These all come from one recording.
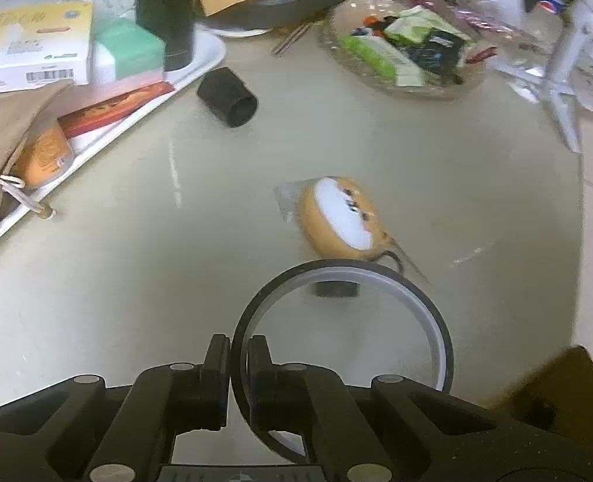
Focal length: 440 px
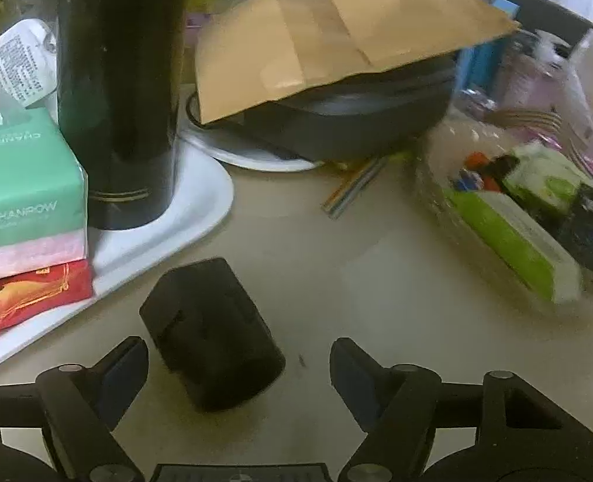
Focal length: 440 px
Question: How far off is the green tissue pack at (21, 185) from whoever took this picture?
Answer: Approximately 149 millimetres.

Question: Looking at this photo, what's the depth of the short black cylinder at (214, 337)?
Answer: Approximately 146 millimetres.

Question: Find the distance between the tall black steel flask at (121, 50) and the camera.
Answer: Approximately 169 millimetres.

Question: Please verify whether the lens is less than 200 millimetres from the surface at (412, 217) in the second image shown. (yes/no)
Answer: No.

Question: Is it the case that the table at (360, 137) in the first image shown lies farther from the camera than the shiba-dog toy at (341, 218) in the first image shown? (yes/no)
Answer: Yes.

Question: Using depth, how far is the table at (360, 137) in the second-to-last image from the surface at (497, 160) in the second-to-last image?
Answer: Approximately 165 millimetres.

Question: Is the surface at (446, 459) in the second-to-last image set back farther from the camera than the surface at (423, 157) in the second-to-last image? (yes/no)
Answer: No.

